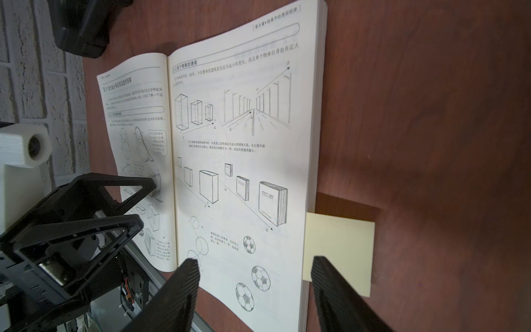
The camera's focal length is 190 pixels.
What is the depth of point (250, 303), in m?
0.195
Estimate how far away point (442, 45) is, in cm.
10.3
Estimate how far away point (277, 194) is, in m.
0.160
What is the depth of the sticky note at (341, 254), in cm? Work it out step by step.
Real size ≈ 4.7 cm
Opposite edges: (304, 251), (372, 257)
Apparent size = √((372 − 304)² + (257 − 251)²) = 68 px
Depth = focal length × real size / apparent size = 190 × 4.7 / 68 = 13.1 cm
